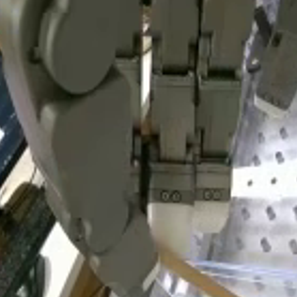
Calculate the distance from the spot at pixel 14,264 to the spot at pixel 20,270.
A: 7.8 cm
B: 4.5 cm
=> B
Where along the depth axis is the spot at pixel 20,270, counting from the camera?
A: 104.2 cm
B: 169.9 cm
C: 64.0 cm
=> C
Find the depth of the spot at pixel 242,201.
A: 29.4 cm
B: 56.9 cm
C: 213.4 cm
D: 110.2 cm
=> A
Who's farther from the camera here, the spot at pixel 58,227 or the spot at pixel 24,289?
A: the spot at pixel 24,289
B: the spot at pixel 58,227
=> B
